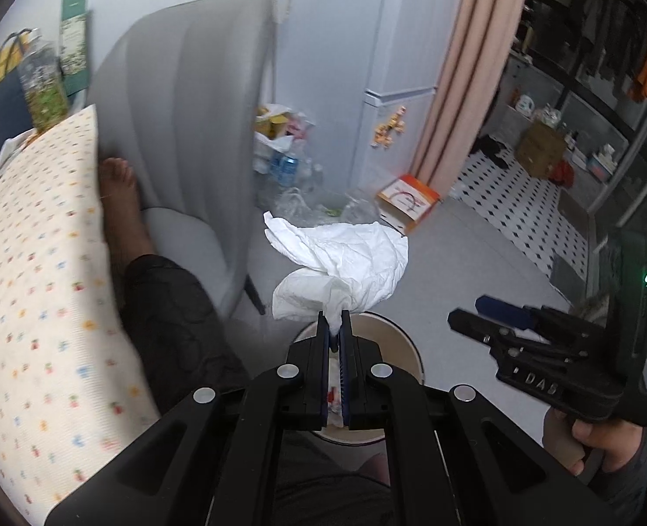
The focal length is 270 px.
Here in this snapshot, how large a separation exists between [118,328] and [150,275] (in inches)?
9.78

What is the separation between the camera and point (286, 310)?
5.04 inches

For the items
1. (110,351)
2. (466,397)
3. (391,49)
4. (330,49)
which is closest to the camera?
(466,397)

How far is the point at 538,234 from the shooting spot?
1305 mm

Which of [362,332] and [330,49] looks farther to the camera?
[330,49]

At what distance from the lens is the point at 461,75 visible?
769 millimetres

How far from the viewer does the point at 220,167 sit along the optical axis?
0.364 meters

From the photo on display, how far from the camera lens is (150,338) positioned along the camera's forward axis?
299 mm

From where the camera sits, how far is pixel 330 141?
3.126 feet

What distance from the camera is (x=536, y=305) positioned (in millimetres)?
1013

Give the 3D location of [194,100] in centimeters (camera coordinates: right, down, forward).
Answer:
(-22.3, -27.3, 35.8)

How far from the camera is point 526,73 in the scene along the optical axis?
4.572 feet

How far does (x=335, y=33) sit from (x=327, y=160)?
1.666 ft

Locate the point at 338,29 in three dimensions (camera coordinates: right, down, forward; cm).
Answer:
(4.0, -72.0, 59.9)

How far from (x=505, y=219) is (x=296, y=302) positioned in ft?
5.433

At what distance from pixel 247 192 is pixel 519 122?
2697mm

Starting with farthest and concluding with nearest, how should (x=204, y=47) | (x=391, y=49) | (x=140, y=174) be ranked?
(x=391, y=49)
(x=140, y=174)
(x=204, y=47)

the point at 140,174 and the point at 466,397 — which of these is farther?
the point at 140,174

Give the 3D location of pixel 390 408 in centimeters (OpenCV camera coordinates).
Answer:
(1.8, 4.0, 6.4)

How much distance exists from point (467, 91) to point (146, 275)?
1.208 m

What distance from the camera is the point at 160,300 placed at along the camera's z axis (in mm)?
334

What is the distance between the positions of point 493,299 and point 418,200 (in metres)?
1.038

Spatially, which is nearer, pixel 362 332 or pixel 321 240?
pixel 321 240
